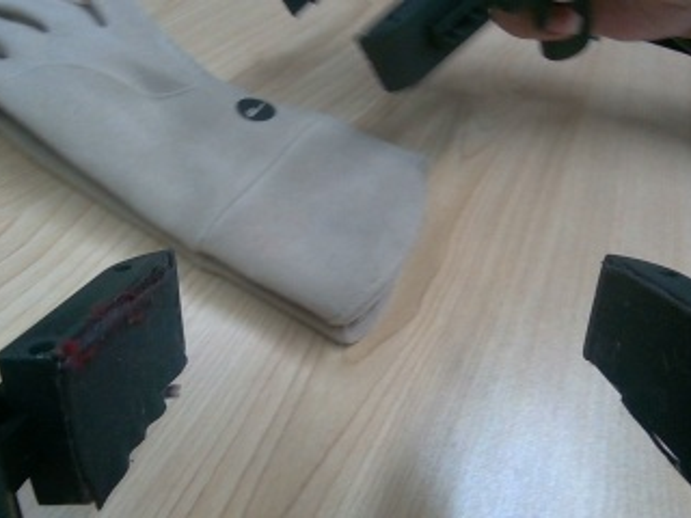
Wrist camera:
How far does the camera sit from point (x=14, y=167)? (in centimetres) Return JSON. Answer: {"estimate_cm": 18.5}
Determine whether the cuff seen at (x=337, y=229) is positioned at a distance of less than 30 centimeters from the camera. Return JSON. Answer: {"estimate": true}
